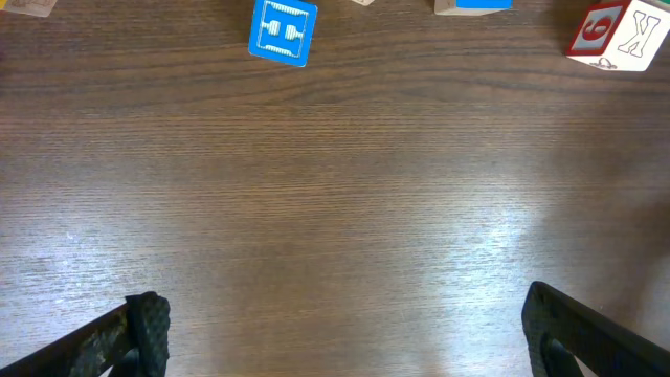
gripper advance needed to reach the cube seen at (622, 32): 0.133 m
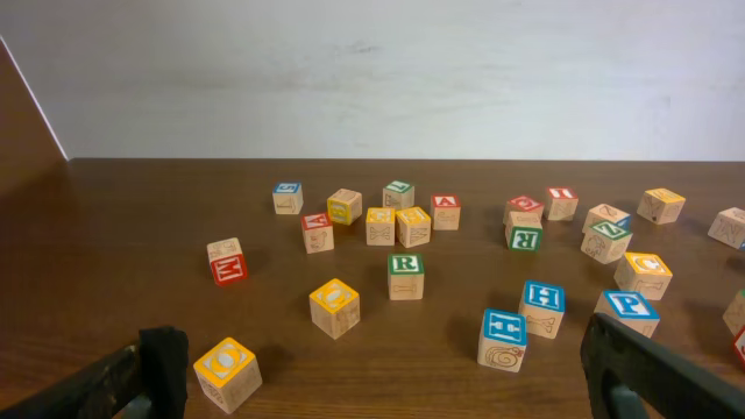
gripper advance needed to reach the cube seen at (228, 376): 0.100 m
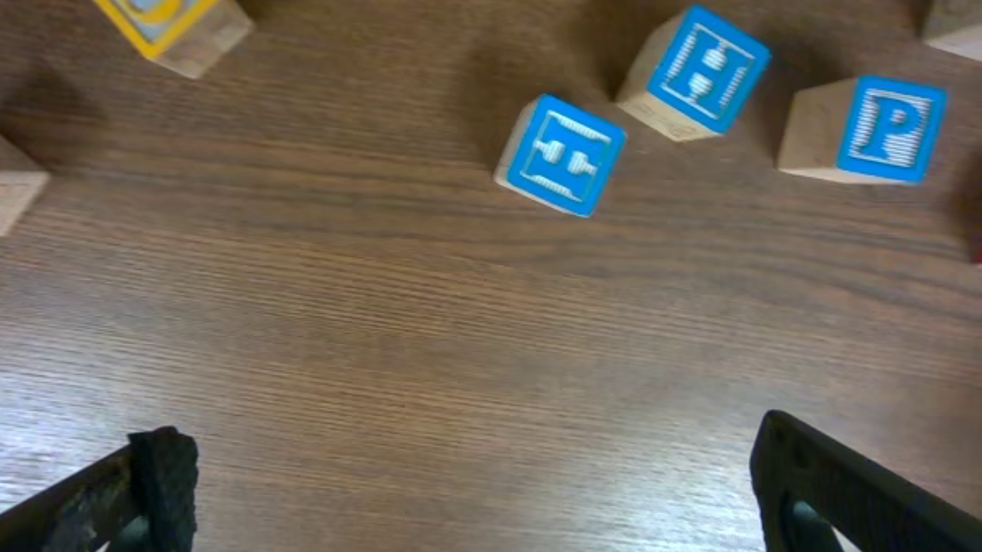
gripper advance needed to reach the cube seen at (699, 66): 0.105 m
